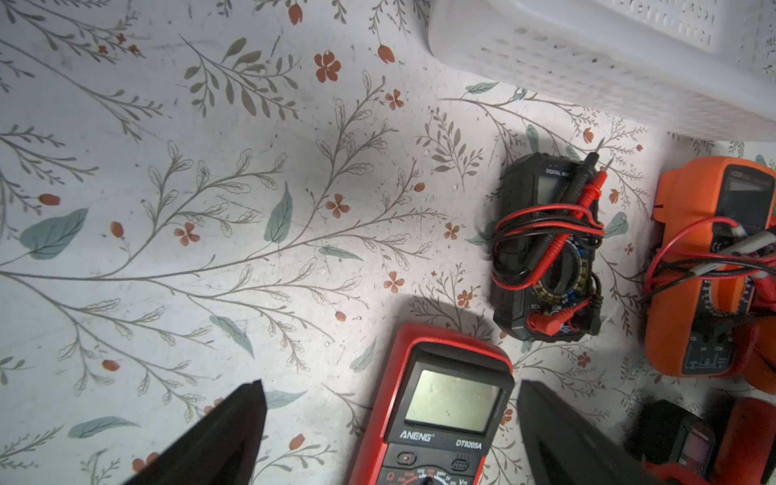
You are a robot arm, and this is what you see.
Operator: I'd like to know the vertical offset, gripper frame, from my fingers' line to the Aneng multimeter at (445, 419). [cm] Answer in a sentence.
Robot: Looking through the wrist camera, the vertical separation between the gripper's forward line and the Aneng multimeter at (445, 419) is 9.0cm down.
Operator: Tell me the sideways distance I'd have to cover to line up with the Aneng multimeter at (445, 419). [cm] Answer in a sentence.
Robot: The side-to-side move that centers the gripper on the Aneng multimeter at (445, 419) is 3.8cm right.
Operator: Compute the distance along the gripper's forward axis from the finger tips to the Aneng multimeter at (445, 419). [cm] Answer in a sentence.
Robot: The approach depth from the fingertips to the Aneng multimeter at (445, 419) is about 4.8cm.
